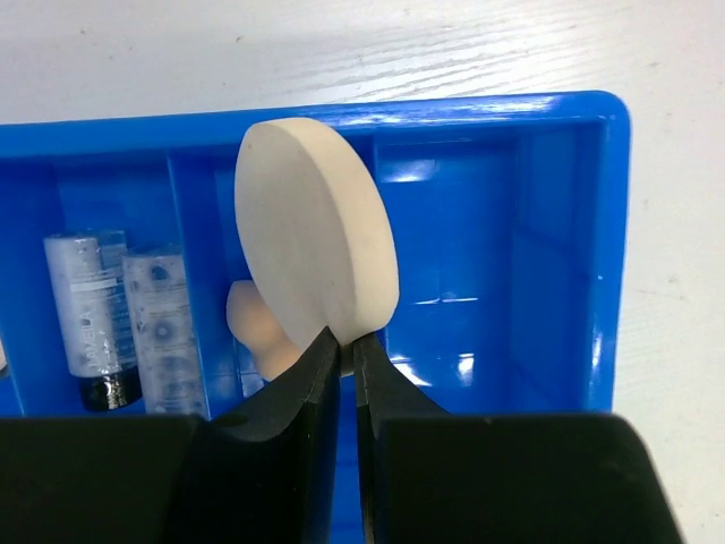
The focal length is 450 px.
the point at (44, 459)/the point at (670, 466) farther from lens:
The point at (670, 466).
depth gap the point at (427, 230) vs the point at (77, 252):
0.04 m.
the point at (402, 129) range from camera:
0.16 m.
depth of the point at (86, 207):
0.23 m.
